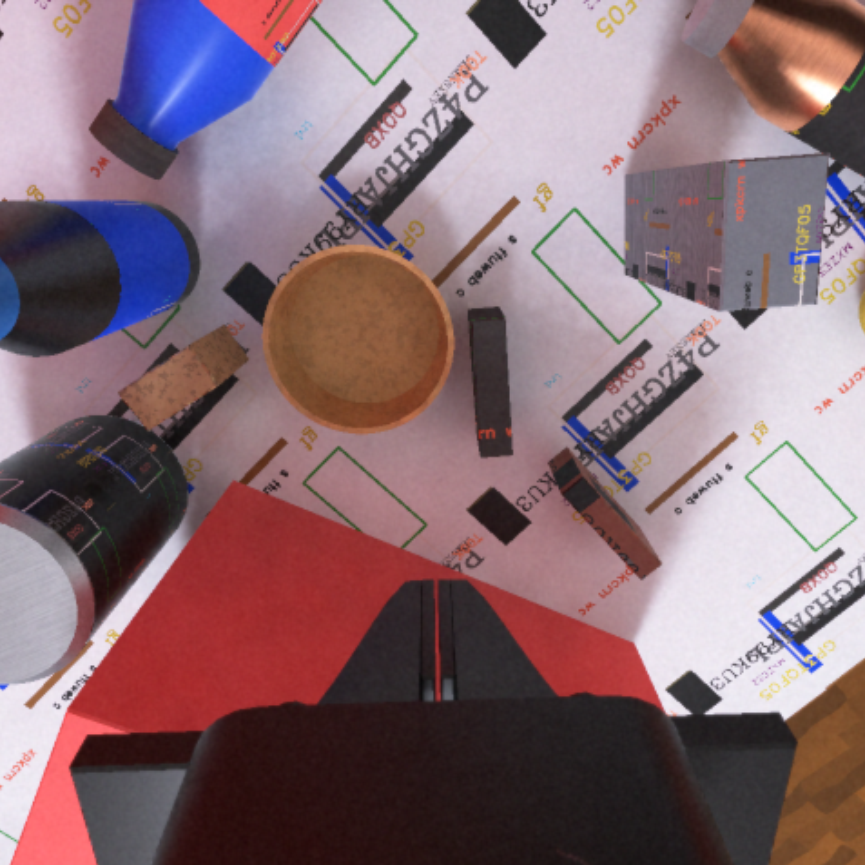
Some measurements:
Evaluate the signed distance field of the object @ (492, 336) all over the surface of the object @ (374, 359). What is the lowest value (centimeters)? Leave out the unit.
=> 0.8
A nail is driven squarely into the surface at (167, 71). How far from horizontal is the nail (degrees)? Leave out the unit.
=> 67
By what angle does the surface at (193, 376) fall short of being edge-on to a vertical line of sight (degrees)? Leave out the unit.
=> 90
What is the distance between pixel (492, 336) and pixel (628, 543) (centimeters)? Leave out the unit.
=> 11.3
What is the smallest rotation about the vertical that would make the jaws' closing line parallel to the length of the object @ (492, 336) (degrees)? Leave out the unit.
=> 86
